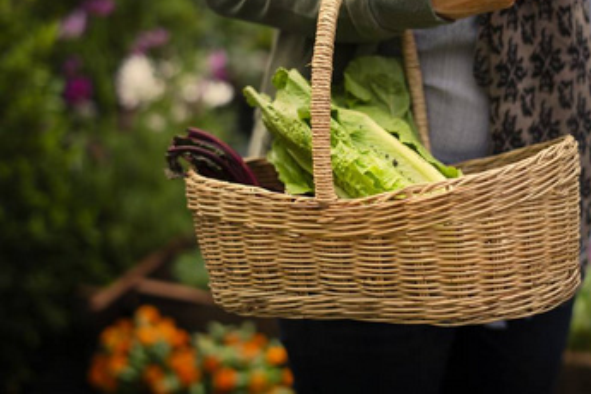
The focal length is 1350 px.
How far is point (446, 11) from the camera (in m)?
1.43
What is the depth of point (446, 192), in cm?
133.1
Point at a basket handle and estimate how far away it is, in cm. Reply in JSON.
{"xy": [326, 72], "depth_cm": 136.9}
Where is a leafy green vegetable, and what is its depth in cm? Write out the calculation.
Location: (350, 134)
Edge pixels: (247, 100), (458, 172)
Apparent size = √((458 − 247)² + (172 − 100)²) = 223 px
Actual size ≈ 24.1 cm
Depth = focal length × actual size / apparent size = 1350 × 24.1 / 223 = 145.9 cm
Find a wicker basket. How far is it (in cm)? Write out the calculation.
Location: (393, 232)
Edge pixels: (197, 225), (578, 235)
Apparent size = √((578 − 197)² + (235 − 225)²) = 381 px
Actual size ≈ 38.8 cm
Depth = focal length × actual size / apparent size = 1350 × 38.8 / 381 = 137.5 cm
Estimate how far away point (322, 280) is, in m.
1.38
